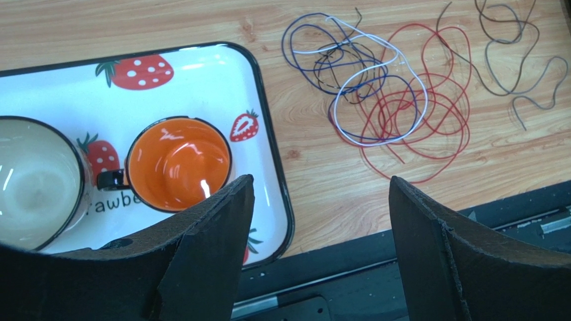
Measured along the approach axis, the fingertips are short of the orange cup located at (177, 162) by 0.129 m.
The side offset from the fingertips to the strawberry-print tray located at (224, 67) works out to 0.122 m to the left.
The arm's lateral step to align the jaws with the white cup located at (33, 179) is 0.297 m to the left.
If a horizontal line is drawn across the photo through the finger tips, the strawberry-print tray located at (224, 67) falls above it.
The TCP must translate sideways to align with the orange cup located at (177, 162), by 0.160 m to the left.
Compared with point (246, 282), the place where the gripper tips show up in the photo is higher.
